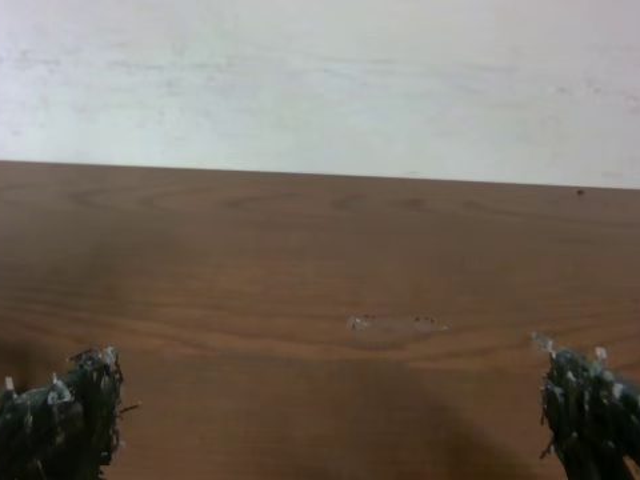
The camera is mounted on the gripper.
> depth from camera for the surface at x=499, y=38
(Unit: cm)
51.8 centimetres
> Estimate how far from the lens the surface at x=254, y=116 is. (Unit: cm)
58.3 centimetres
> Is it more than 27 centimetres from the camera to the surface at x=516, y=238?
yes
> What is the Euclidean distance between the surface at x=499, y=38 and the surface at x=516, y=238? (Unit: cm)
24.4 centimetres
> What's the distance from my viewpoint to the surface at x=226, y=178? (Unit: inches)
23.7 inches
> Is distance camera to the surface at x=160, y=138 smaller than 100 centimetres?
yes
